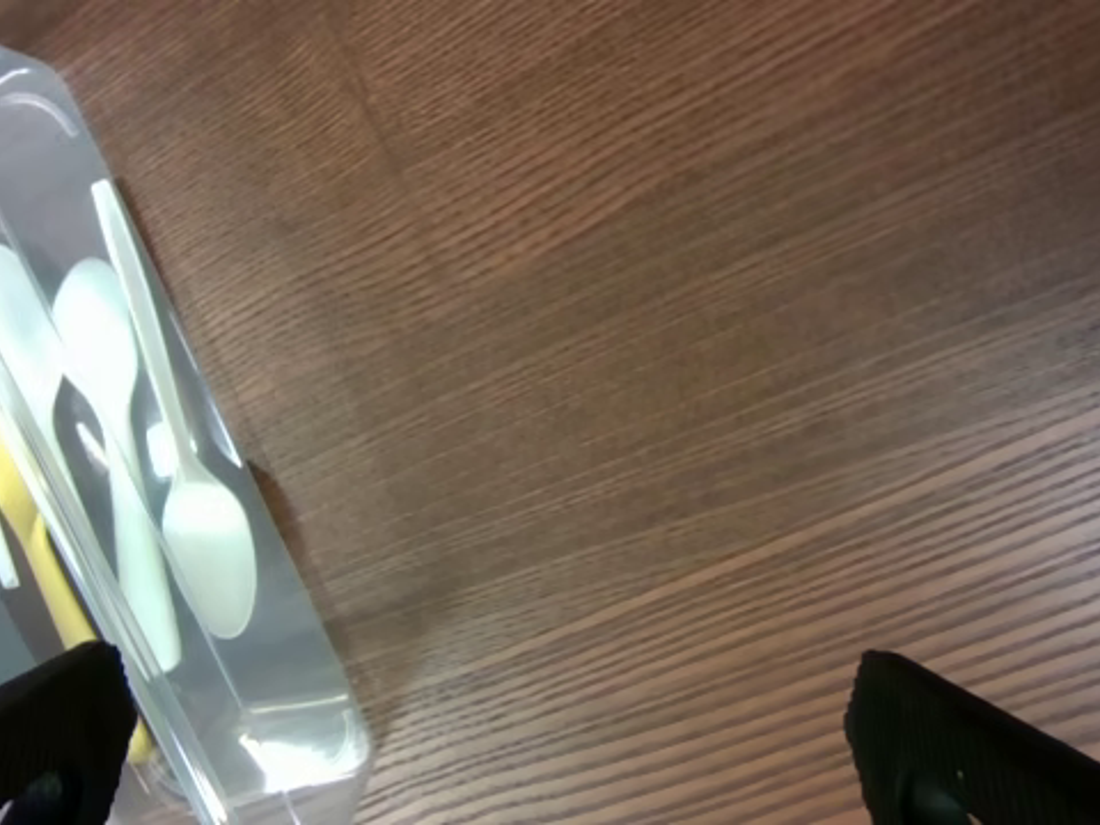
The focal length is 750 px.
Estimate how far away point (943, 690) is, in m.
0.079
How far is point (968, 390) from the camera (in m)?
0.226
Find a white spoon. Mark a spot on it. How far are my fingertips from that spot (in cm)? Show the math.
Where the fingertips would meet: pixel (486, 683), depth ≈ 9.5 cm
White spoon: pixel (95, 328), depth ≈ 27.2 cm
Forward = object depth − fingertip depth = 27.2 − 9.5 = 17.7 cm
Right of the fingertips ≈ -14.4 cm
Down from the fingertips ≈ -6.5 cm
Distance = √(forward² + right² + down²) = √(17.7² + (-14.4)² + (-6.5)²) = 23.7 cm
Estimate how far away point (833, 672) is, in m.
0.253
